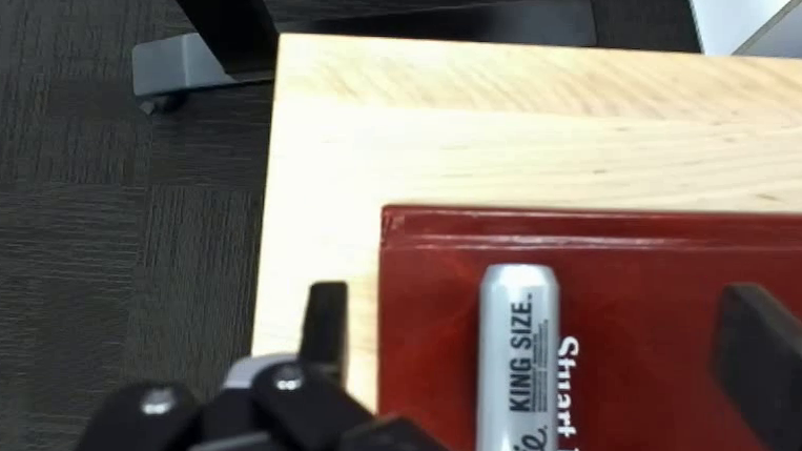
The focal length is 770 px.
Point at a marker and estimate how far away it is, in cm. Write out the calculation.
Location: (519, 372)
Edge pixels: (478, 377), (556, 377)
Size in the image = 556 - 478 = 78 px
True size ≈ 2.0 cm
Distance = focal length · true size / size in the image = 770 · 2.0 / 78 = 19.7 cm
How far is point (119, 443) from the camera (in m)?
0.100
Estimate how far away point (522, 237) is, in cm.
21.7
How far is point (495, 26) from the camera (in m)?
1.125
